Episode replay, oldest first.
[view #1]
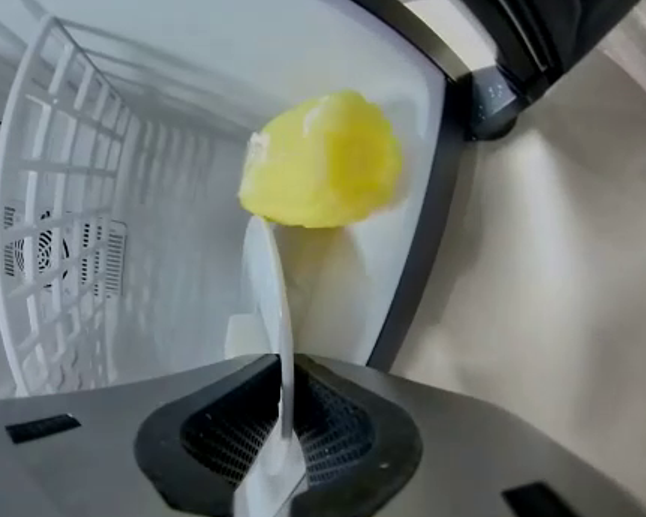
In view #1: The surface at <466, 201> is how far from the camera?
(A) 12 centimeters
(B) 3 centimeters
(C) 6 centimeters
(A) 12 centimeters
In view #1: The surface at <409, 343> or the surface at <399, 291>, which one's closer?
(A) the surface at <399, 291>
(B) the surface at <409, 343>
(A) the surface at <399, 291>
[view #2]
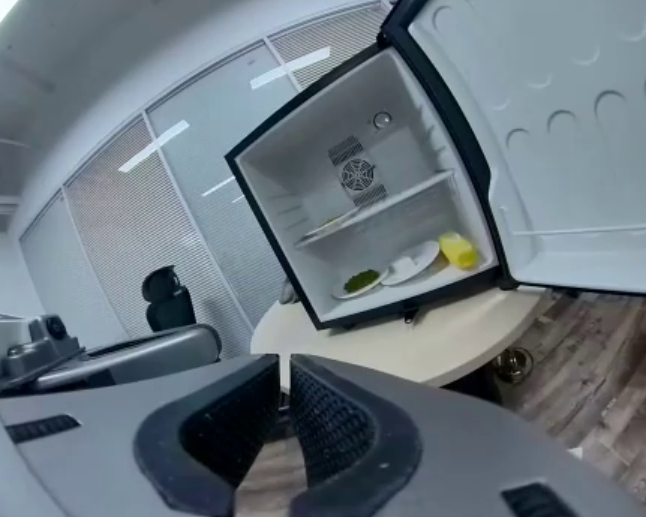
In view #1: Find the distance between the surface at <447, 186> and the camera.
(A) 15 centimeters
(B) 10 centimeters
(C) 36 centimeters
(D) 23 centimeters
(B) 10 centimeters
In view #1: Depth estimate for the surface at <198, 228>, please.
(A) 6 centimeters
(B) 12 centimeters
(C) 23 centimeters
(C) 23 centimeters
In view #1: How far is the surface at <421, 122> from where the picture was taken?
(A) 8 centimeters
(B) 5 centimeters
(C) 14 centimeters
(A) 8 centimeters
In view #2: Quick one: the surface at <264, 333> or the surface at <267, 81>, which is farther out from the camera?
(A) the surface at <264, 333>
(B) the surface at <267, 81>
(B) the surface at <267, 81>
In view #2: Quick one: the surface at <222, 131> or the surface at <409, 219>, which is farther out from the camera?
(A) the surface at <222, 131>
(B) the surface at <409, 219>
(A) the surface at <222, 131>
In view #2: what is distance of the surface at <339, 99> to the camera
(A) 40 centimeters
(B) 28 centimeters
(A) 40 centimeters
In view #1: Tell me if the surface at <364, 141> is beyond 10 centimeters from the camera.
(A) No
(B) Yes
(A) No
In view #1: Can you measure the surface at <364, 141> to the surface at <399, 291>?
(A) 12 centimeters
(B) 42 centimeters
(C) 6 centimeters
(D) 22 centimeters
(C) 6 centimeters
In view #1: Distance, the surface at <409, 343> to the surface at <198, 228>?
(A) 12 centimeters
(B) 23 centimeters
(B) 23 centimeters
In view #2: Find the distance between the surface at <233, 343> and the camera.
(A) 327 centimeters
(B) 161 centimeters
(B) 161 centimeters
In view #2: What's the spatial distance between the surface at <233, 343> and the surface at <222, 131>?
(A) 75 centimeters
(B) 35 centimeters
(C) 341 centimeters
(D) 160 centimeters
(D) 160 centimeters
